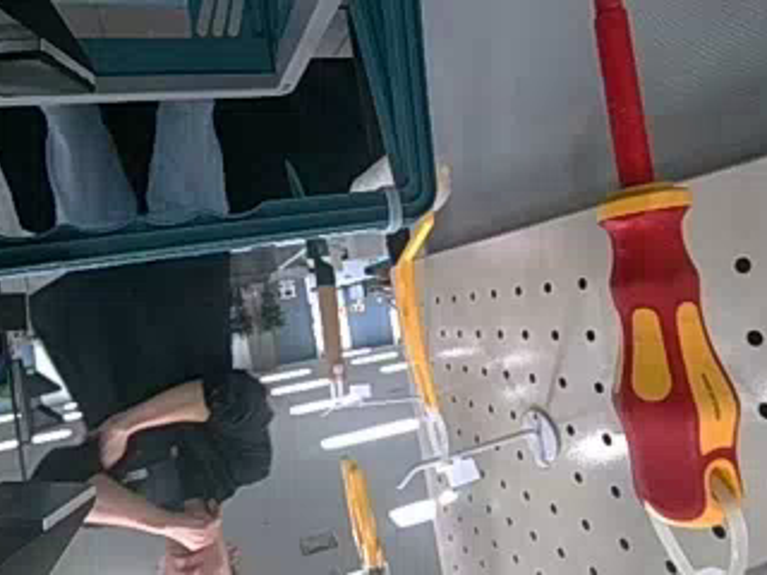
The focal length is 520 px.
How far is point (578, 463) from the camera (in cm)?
30.9
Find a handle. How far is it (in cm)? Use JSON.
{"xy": [677, 401], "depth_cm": 14.1}
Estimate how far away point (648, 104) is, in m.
0.271
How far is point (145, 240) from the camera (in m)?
0.156
